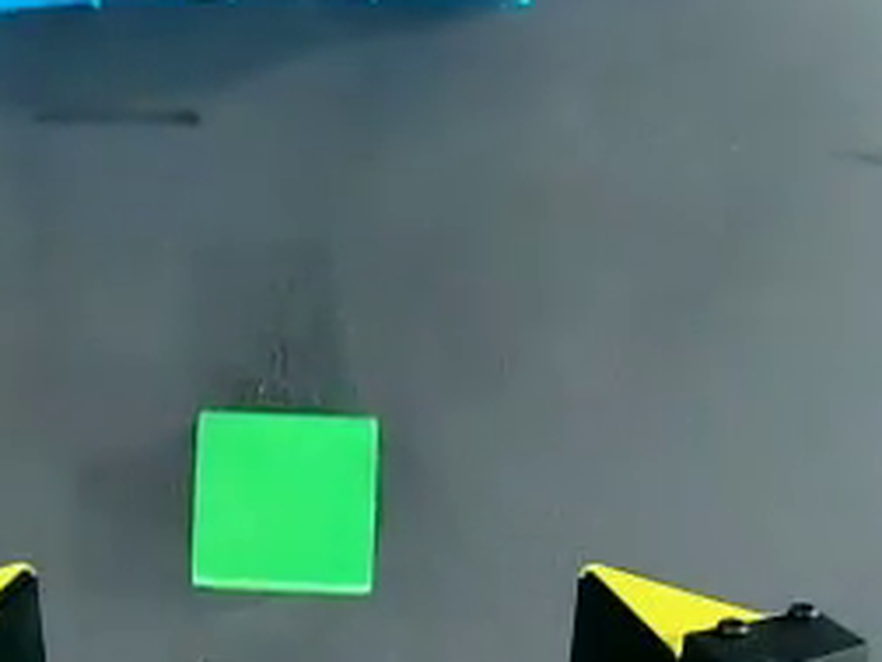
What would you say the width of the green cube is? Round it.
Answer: 1 inch
